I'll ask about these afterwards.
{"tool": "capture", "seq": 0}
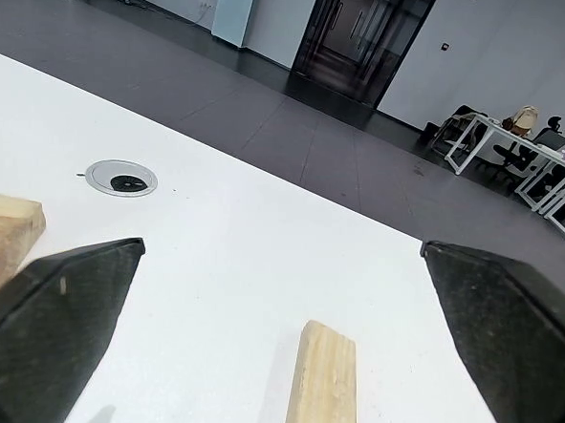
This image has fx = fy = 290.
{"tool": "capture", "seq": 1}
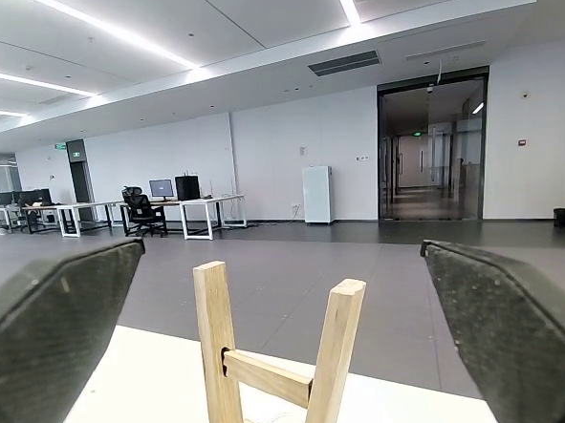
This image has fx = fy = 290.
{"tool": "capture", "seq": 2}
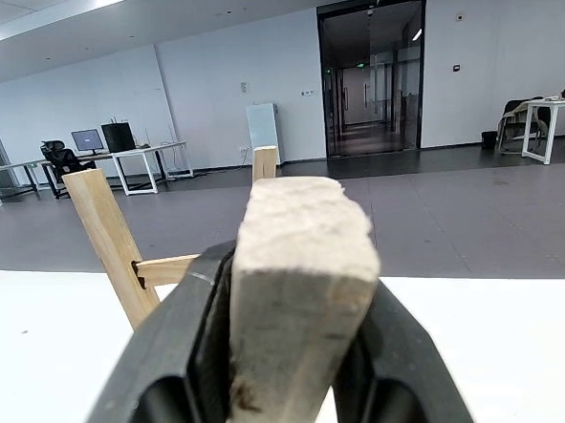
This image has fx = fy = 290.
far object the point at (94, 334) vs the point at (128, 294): The point at (94, 334)
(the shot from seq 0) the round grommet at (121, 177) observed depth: 11 in
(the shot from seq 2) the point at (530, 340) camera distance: 11 in
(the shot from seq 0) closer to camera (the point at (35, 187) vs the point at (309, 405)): The point at (309, 405)
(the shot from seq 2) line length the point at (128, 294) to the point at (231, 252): 8 in
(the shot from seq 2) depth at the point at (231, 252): 3 in
